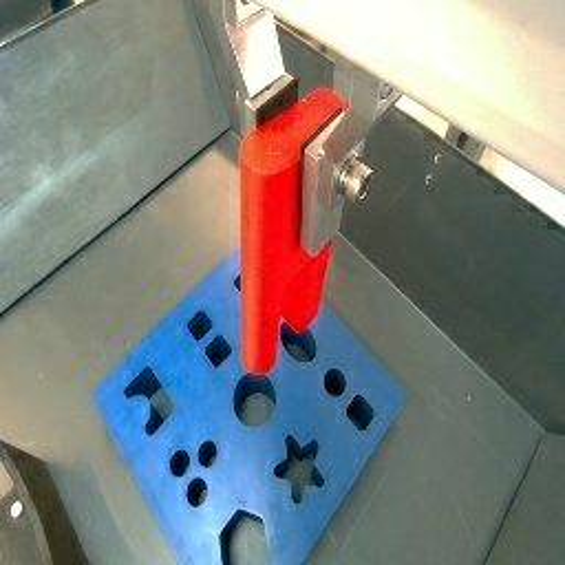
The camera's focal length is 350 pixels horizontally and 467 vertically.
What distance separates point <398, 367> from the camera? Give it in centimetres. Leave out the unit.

41.2

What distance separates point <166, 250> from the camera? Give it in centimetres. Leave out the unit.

48.7

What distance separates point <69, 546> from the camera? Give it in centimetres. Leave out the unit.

32.0

